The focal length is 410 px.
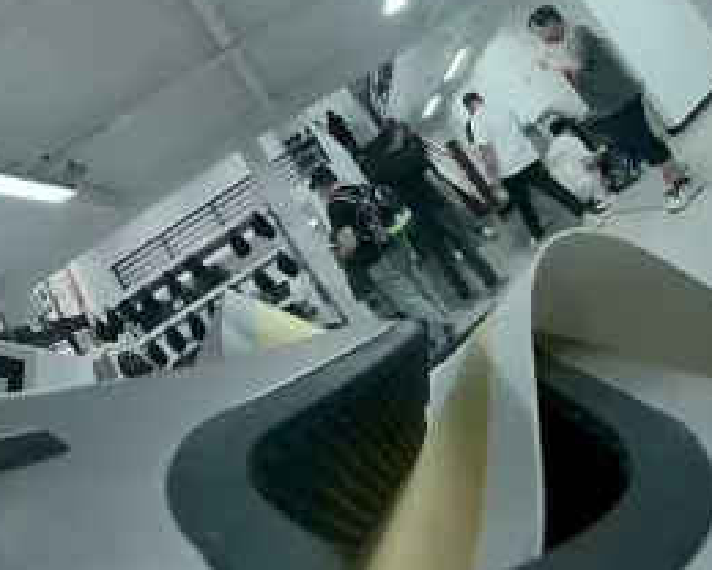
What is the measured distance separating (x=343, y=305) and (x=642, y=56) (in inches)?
162.14

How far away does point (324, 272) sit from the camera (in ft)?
14.422

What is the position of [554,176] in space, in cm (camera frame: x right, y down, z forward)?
(179.4, -89.9, 341.1)

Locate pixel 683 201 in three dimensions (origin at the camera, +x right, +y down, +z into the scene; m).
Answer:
(2.202, -0.407, 2.274)

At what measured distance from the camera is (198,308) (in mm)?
3983

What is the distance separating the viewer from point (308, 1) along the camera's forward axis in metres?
2.847

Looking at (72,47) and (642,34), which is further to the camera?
(642,34)

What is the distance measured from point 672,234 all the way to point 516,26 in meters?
3.305

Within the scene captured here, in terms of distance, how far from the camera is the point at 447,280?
3.925m

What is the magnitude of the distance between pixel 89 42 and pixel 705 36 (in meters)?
5.942

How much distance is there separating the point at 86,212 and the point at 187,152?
1.257 meters

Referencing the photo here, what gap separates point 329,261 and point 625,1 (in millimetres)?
4326

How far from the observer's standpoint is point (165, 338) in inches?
159.65

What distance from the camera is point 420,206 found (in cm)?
369.5

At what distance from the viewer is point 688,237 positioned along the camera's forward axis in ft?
6.475

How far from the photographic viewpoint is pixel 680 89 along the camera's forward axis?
125.89 inches

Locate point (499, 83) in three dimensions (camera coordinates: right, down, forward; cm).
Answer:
(175.2, -241.6, 447.4)

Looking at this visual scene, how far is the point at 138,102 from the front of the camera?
289.6 cm

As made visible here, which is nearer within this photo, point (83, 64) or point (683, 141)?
point (83, 64)

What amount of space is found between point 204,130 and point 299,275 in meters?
1.850
